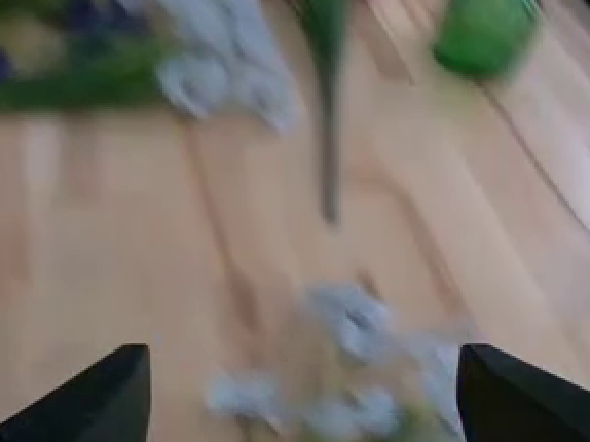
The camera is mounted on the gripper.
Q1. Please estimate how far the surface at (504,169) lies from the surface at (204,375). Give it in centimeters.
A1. 23.5 cm

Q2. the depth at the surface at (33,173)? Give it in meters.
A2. 0.380 m

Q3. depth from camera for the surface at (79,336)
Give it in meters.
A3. 0.314 m

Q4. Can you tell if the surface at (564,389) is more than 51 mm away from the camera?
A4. yes

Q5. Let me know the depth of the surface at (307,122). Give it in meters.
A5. 0.438 m

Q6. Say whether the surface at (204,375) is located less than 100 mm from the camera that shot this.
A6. no

